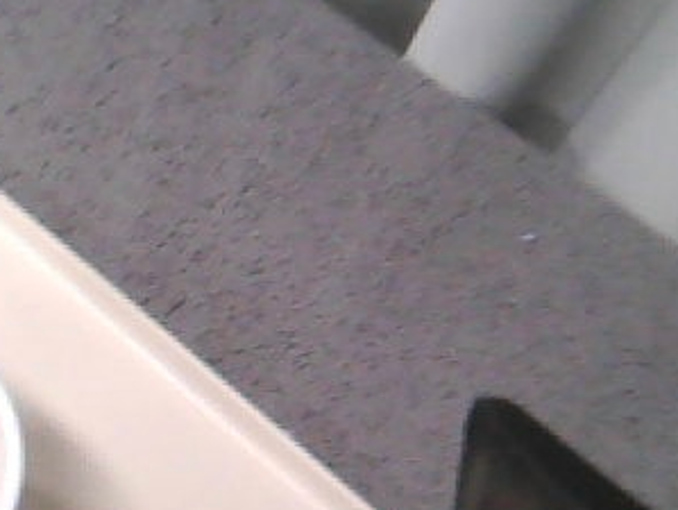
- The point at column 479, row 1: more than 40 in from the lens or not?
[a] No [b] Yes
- a
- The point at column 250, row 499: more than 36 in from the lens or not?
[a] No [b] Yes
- a
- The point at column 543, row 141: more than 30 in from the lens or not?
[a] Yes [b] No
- b
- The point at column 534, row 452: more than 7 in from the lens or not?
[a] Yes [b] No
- b
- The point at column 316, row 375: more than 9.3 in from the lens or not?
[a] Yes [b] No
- a
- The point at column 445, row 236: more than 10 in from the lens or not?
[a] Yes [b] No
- a
